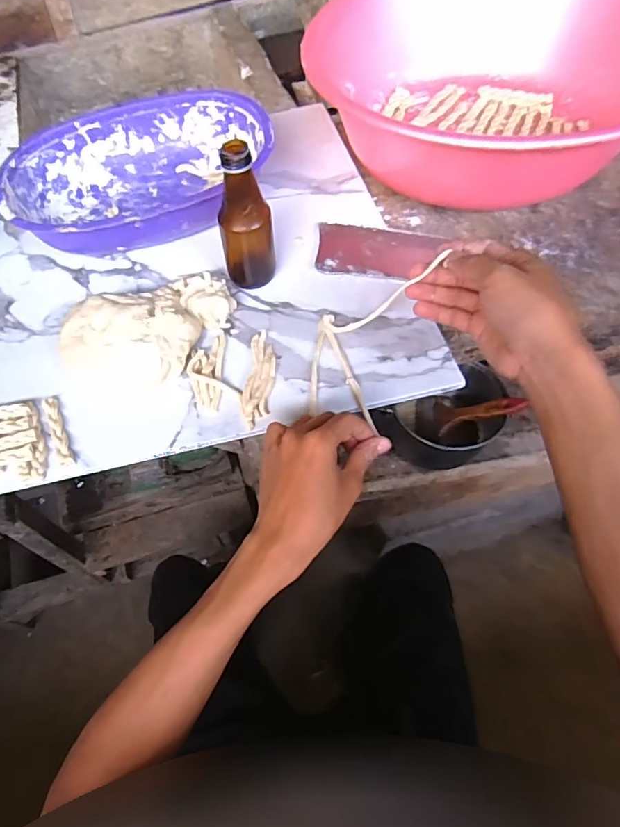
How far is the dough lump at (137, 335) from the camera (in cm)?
46.8
